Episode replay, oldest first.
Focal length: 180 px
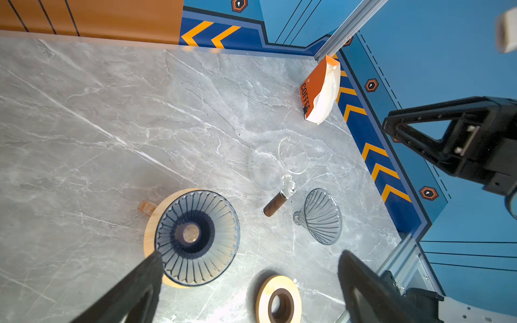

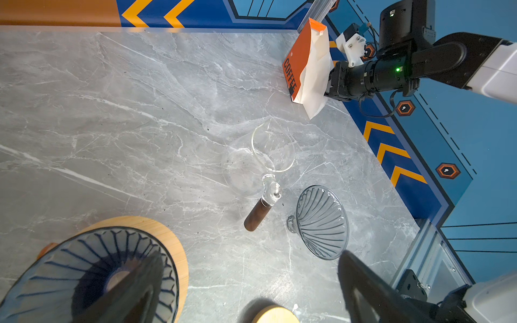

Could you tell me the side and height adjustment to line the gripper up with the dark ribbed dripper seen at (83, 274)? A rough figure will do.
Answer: left 5 in; down 2 in
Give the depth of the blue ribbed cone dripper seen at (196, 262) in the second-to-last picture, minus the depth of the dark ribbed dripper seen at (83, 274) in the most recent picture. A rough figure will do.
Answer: 3 in
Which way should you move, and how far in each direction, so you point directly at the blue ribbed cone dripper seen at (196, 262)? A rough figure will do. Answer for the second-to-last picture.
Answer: left 3 in; down 5 in
